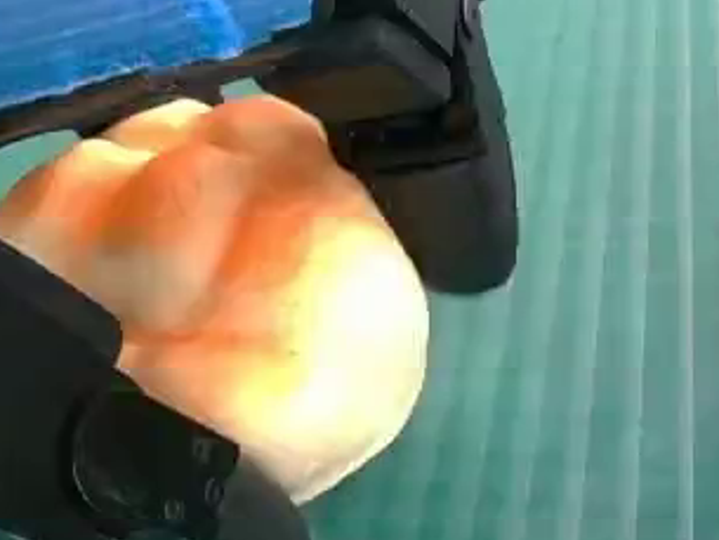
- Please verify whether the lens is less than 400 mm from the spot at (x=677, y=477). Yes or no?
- yes
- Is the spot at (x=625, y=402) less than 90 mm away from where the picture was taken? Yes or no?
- no
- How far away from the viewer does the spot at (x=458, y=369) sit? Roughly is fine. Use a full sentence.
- From the lens, the spot at (x=458, y=369) is about 211 mm away.
